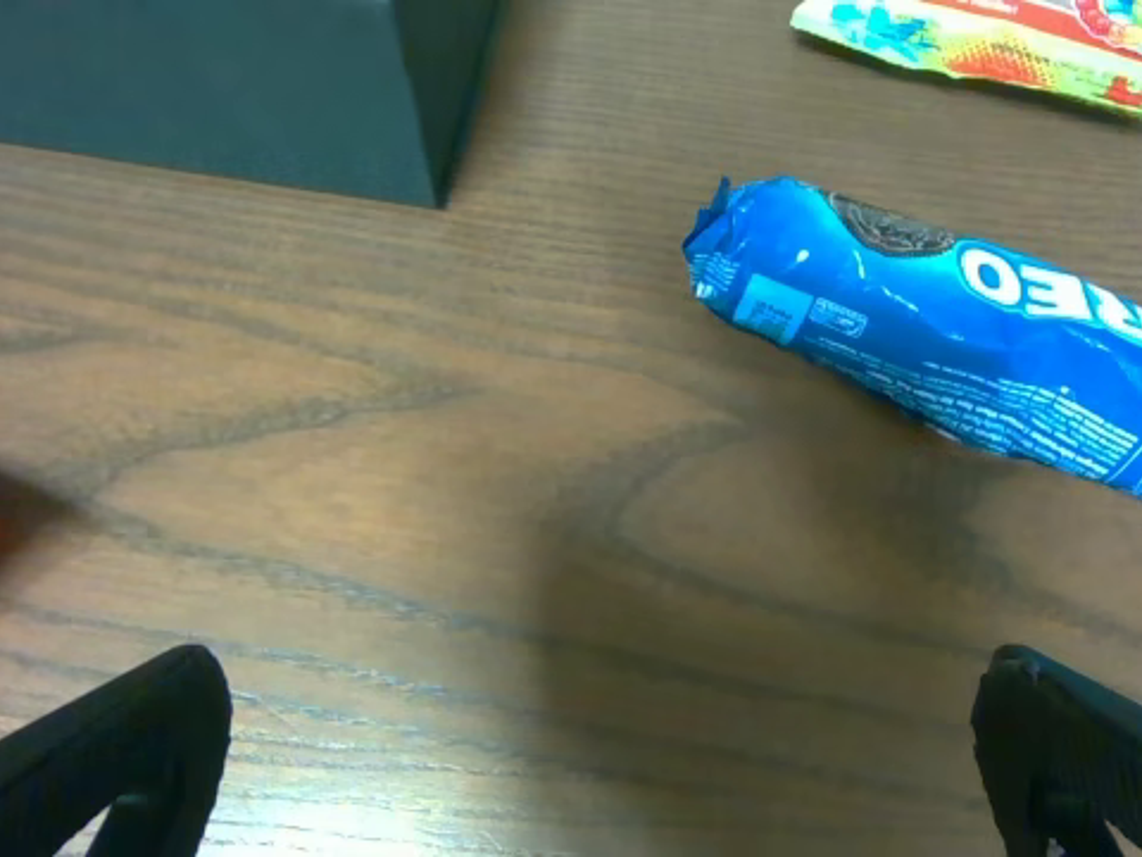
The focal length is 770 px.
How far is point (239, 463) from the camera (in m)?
0.21
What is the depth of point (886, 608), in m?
0.20
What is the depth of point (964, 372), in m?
0.20
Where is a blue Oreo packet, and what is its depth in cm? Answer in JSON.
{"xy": [1028, 360], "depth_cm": 19.1}
